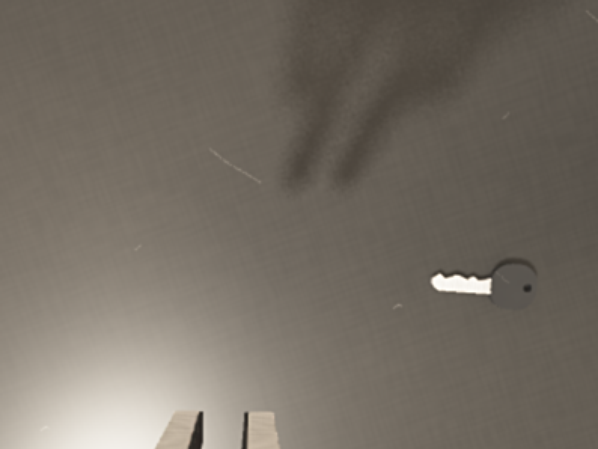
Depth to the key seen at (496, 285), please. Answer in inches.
9.8
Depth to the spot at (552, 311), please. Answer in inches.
10.0
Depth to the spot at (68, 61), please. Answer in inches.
9.1
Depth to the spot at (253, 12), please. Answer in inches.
9.3
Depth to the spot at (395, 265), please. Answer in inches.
9.7
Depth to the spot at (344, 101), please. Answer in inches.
9.5
